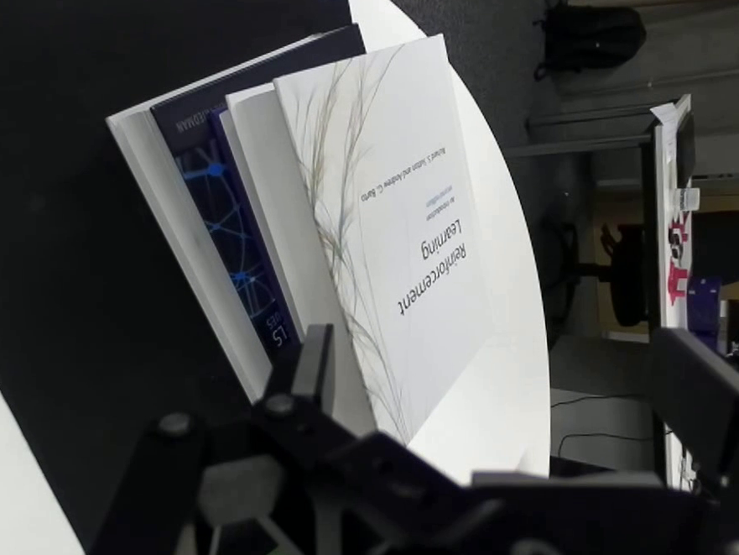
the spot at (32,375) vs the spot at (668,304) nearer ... The spot at (32,375).
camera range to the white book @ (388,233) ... 34.9cm.
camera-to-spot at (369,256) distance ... 33.2cm.
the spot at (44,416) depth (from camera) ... 30.8cm.
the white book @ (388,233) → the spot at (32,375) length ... 20.9cm.
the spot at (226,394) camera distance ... 40.5cm.
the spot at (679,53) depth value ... 293.9cm.
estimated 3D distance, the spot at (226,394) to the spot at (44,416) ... 12.1cm.
